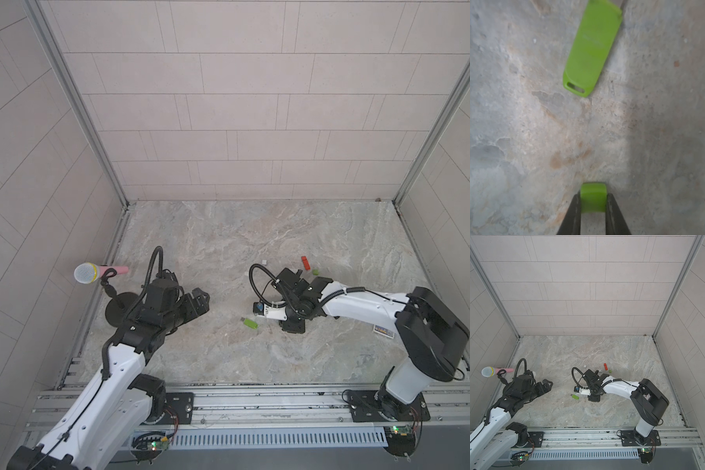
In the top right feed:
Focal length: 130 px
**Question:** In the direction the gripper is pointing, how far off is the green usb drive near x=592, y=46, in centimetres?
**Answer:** 1.7 centimetres.

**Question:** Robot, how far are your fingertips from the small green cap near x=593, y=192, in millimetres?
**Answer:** 12 millimetres.

